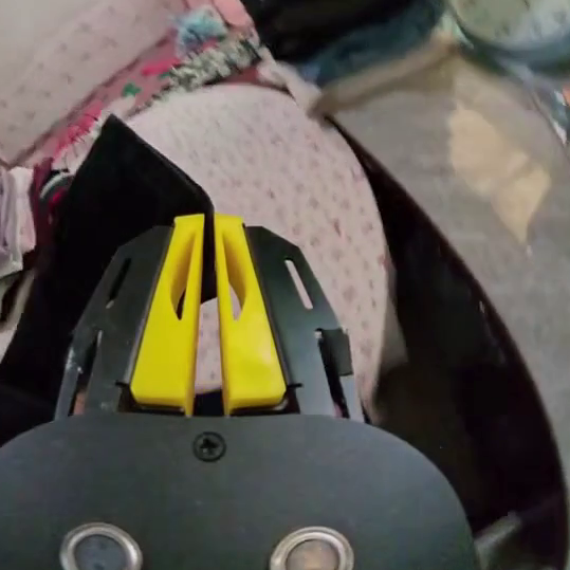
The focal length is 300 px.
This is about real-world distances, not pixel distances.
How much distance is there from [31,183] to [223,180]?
2.273 ft

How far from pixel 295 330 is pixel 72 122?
272.3 cm

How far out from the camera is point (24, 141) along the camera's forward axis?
2.06 m

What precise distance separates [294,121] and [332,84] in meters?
0.14

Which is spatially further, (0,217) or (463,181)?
(0,217)

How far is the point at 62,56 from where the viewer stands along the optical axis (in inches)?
63.75

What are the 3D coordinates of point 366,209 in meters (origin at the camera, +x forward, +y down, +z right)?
(0.440, -0.108, 0.127)

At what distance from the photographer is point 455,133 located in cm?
39.9

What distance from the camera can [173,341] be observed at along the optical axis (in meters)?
0.07

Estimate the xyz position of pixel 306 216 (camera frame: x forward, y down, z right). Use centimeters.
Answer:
(47.3, -10.8, 3.6)

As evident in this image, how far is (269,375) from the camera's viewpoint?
2.79 inches

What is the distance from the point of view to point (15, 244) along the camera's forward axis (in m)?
0.60

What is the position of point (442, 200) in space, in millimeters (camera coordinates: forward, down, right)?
(373, -101, 219)

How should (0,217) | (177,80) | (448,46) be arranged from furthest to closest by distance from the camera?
1. (177,80)
2. (0,217)
3. (448,46)

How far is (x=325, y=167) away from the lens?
0.50 meters

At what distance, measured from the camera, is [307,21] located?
0.39 metres

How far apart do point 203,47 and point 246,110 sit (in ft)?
3.72

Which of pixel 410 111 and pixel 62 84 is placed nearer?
pixel 410 111

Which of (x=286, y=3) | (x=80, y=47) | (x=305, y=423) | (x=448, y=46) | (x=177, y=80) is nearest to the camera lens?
(x=305, y=423)

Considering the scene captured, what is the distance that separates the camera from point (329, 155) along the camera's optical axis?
1.659 feet

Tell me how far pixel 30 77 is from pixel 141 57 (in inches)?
47.95

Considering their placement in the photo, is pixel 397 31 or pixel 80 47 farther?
pixel 80 47

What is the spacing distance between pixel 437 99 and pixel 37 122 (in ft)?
11.30
